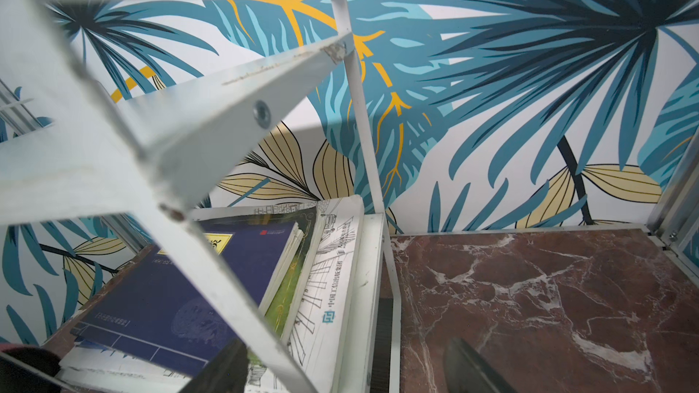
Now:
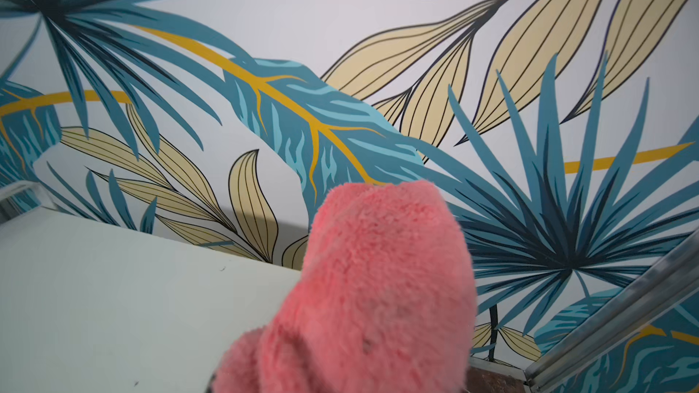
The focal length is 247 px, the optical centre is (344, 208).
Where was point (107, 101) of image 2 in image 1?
[140, 80]
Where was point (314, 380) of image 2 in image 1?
moved
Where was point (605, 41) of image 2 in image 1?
out of view
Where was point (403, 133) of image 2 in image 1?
out of view
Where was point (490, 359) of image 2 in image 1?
[588, 222]
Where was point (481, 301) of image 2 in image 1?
[541, 140]
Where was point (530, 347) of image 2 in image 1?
[639, 184]
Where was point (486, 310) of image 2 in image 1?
[553, 150]
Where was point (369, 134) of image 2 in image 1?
out of view
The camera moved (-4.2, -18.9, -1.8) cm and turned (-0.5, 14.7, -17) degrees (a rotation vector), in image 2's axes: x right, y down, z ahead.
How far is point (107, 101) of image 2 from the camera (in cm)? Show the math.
Match in image 1: (140, 80)
Lens distortion: small, but non-square pixels can throw off triangulation
Estimated depth ≈ 37.2 cm
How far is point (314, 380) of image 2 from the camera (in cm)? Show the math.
Match in image 1: it moved, so can't triangulate
Estimated depth ≈ 6.8 cm
